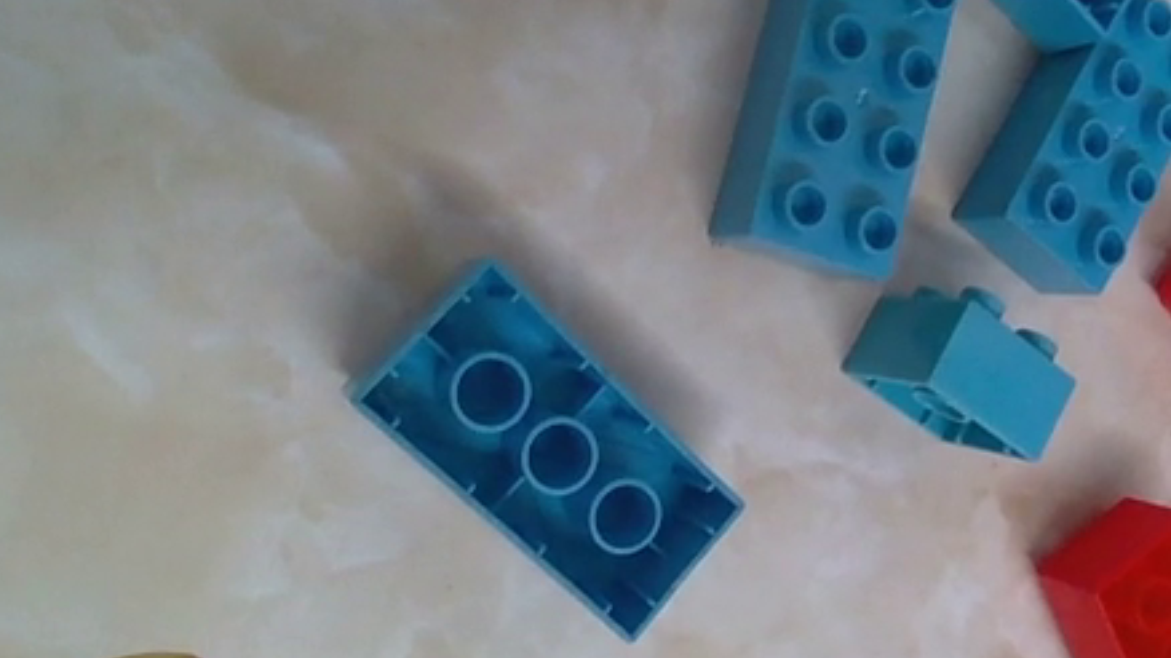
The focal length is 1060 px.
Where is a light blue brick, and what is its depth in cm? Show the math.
Pixel: (982, 383)
Endpoints: (872, 310), (1058, 422)
Apparent span = √((1058 - 872)² + (422 - 310)²) = 217 px
True span ≈ 4.4 cm
Distance = focal length · true span / apparent span = 1060 · 4.4 / 217 = 21.5 cm
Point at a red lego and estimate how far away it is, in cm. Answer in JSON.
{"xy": [1132, 592], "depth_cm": 23.3}
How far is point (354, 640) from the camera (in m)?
0.18
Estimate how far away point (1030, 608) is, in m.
0.25
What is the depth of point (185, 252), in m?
0.17
